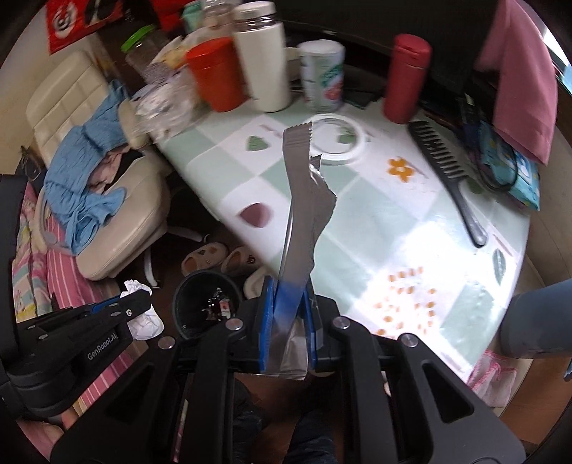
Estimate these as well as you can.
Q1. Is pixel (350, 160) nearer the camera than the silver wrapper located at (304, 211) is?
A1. no

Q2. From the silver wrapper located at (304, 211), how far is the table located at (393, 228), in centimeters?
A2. ~19.3 cm

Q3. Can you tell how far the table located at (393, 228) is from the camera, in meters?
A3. ~0.247 m

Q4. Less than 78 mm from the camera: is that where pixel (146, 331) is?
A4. no

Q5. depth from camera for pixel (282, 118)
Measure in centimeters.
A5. ~34.2 cm

